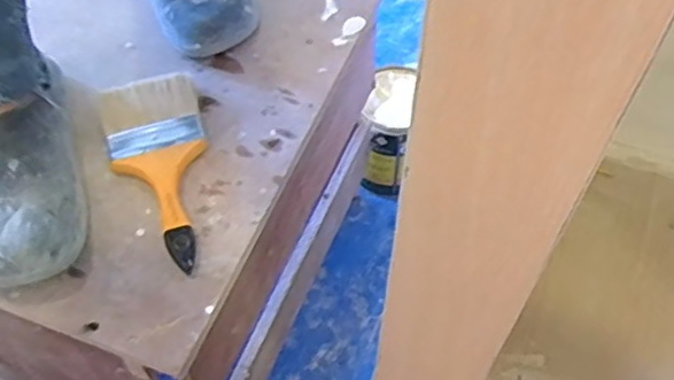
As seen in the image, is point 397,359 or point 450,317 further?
point 397,359

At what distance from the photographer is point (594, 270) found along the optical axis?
1.327m

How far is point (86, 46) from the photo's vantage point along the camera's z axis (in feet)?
2.642

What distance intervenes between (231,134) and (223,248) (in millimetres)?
137

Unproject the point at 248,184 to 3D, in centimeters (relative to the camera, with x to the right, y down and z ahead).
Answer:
(-9.0, -0.6, 71.0)

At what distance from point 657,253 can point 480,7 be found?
1.274m

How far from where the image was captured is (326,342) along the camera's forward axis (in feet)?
4.184

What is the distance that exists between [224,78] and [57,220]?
0.253 metres

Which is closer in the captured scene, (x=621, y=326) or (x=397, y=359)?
(x=397, y=359)

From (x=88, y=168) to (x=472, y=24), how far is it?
1.953 ft

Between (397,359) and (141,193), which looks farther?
(141,193)

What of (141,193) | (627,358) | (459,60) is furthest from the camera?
(627,358)

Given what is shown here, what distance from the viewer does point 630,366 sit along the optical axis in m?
1.239

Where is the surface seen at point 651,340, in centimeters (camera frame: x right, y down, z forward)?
(56.2, 26.9, 125.9)

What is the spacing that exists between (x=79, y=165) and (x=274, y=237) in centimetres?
26.2

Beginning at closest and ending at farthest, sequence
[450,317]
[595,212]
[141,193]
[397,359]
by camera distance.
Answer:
[450,317] < [397,359] < [141,193] < [595,212]

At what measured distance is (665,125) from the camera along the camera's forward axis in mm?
1429

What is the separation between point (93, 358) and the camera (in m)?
0.697

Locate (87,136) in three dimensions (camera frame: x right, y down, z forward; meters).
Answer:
(-0.270, -0.058, 0.756)

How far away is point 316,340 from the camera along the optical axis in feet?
4.195

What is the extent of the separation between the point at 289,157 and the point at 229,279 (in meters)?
0.148

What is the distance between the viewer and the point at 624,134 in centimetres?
148.8

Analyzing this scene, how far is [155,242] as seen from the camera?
67.1cm
